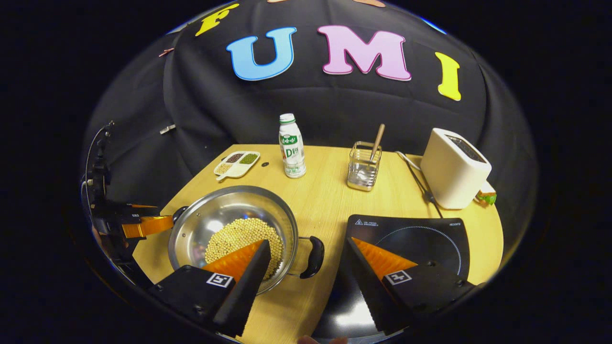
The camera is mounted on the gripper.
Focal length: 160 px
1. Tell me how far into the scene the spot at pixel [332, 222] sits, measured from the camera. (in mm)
About 324 mm.
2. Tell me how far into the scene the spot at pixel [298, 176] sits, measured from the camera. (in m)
About 0.47 m.
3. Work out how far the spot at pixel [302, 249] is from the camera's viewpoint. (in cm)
About 28 cm.
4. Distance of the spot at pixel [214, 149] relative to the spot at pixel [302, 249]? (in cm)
About 79 cm.
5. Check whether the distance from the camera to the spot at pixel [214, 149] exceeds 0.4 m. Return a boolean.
True
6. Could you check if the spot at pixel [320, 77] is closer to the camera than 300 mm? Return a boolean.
False
